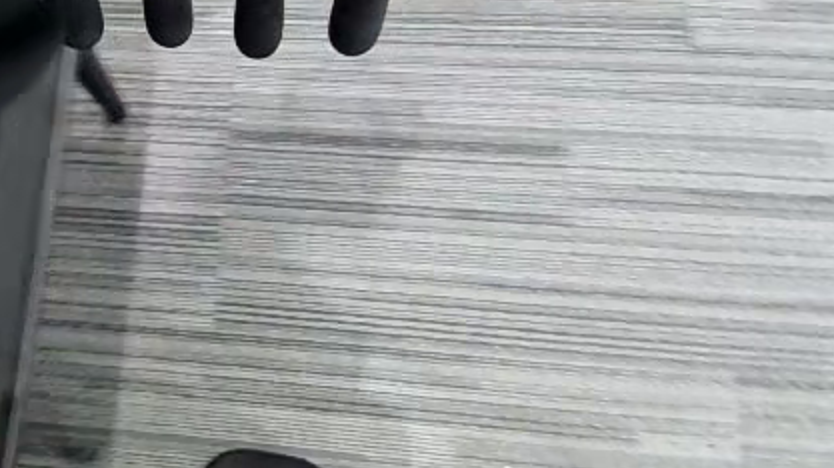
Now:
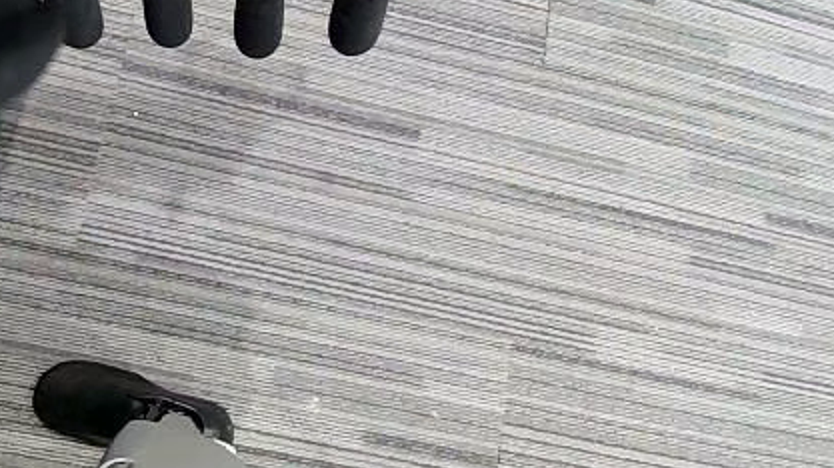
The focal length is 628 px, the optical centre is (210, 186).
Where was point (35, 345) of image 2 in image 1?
[191, 436]
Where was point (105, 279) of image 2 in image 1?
[250, 357]
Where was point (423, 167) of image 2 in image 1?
[577, 186]
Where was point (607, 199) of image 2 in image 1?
[810, 188]
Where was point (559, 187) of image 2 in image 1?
[747, 183]
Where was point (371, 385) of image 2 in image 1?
[570, 444]
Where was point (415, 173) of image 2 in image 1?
[569, 194]
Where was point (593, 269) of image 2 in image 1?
[814, 272]
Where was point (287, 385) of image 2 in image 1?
[472, 455]
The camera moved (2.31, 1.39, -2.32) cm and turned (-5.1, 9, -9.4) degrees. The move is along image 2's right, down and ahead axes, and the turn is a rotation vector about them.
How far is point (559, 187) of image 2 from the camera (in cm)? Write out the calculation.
In image 1: (747, 183)
Lens distortion: small
Corrected for the turn = (747, 183) rotated by (5.1, -9, 9.4) degrees = (594, 201)
Parallax in x = 594 − 559 = 35 px
Pixels from centre = 594 − 210 = 384 px
Depth = (focal length × move right − pixels from centre × move ahead) ÷ parallax = (628 × 2.31 − 384 × (-2.32)) ÷ 35 = (1450.68 − (-890.88)) ÷ 35 = 2341.56 ÷ 35 = 66.9 cm
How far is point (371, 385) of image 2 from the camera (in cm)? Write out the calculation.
In image 1: (570, 444)
Lens distortion: small
Corrected for the turn = (570, 444) rotated by (5.1, -9, 9.4) degrees = (403, 408)
Parallax in x = 403 − 371 = 32 px
Pixels from centre = 403 − 210 = 193 px
Depth = (focal length × move right − pixels from centre × move ahead) ÷ parallax = (628 × 2.31 − 193 × (-2.32)) ÷ 32 = (1450.68 − (-447.76)) ÷ 32 = 1898.44 ÷ 32 = 59.3 cm
